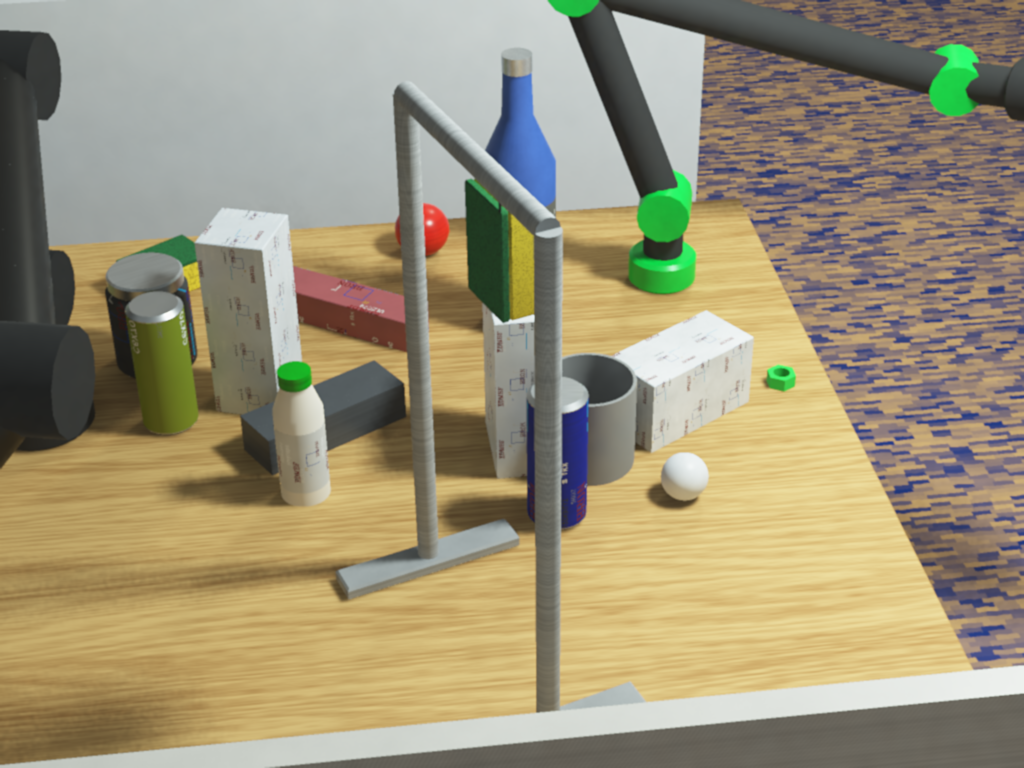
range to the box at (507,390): 1.52 m
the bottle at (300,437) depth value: 1.50 m
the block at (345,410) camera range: 1.60 m
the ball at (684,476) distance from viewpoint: 1.52 m
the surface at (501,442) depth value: 1.55 m
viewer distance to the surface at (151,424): 1.63 m
